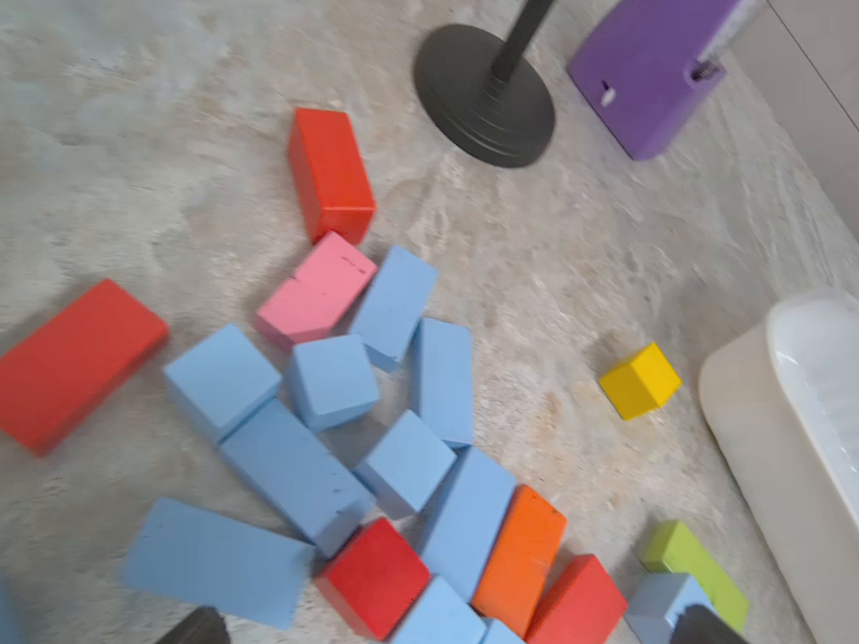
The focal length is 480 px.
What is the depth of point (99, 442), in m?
0.18
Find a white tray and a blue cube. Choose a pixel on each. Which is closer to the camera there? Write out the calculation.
White tray: at (848, 526), depth ≈ 25.6 cm
Blue cube: at (222, 379), depth ≈ 17.5 cm
Comparison: 17.5 < 25.6
Answer: blue cube
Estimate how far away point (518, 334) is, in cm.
28.2
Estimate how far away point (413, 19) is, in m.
0.35
